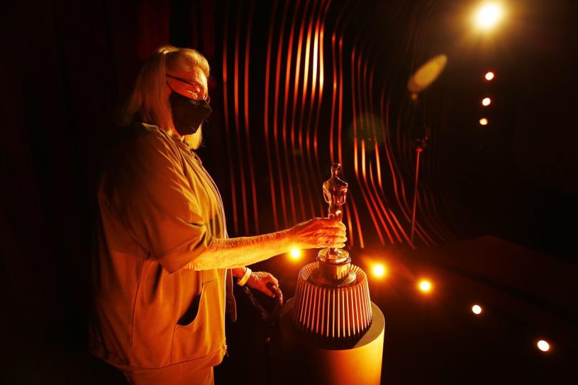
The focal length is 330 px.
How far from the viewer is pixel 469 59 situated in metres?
3.86

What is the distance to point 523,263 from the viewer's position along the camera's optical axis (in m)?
2.66

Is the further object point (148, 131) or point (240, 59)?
point (240, 59)

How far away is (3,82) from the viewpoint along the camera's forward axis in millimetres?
1740

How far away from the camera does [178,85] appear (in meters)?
1.29

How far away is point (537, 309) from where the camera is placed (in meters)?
2.01

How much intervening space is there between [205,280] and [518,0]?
4.91 meters

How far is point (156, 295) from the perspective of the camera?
4.00 feet

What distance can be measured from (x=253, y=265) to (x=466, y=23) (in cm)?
343

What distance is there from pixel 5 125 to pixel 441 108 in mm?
4126

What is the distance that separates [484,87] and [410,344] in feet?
10.3

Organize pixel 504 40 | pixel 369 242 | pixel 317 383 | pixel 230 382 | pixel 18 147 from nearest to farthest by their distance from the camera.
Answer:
pixel 317 383
pixel 18 147
pixel 230 382
pixel 369 242
pixel 504 40

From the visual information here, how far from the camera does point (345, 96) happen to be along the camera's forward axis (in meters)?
3.13

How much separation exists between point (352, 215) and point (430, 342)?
116 centimetres

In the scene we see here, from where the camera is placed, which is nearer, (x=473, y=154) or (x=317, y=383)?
(x=317, y=383)

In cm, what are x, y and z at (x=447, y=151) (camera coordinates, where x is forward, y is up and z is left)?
(420, 52, -203)

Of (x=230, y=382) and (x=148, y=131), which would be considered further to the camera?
(x=230, y=382)

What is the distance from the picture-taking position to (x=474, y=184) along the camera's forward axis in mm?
4093

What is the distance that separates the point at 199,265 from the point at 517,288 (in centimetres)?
221

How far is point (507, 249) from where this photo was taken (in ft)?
9.56

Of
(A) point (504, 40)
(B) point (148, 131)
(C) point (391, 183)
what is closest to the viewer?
(B) point (148, 131)

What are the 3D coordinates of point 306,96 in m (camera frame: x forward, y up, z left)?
(2.76, 0.79, -0.14)

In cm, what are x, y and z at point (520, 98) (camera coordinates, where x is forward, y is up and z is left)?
(432, 123, -303)
